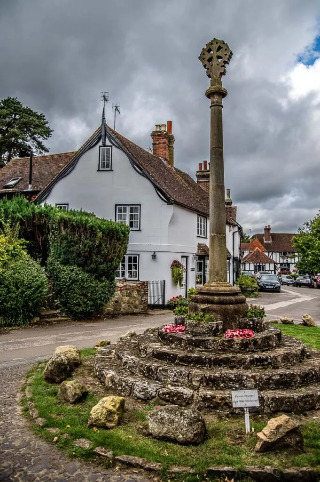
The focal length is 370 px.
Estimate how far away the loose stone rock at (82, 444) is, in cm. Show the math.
Edge pixels: (74, 440), (91, 447)
Actual size: about 21.9 cm
Apparent size = sqrt((91 - 74)^2 + (447 - 440)^2) = 18 px
Distance = focal length * actual size / apparent size = 370 * 21.9 / 18 = 450.2 cm
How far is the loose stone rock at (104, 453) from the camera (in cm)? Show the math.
Edge pixels: (93, 449), (113, 456)
Actual size: about 24.5 cm
Apparent size = sqrt((113 - 93)^2 + (456 - 449)^2) = 21 px
Distance = focal length * actual size / apparent size = 370 * 24.5 / 21 = 431.7 cm
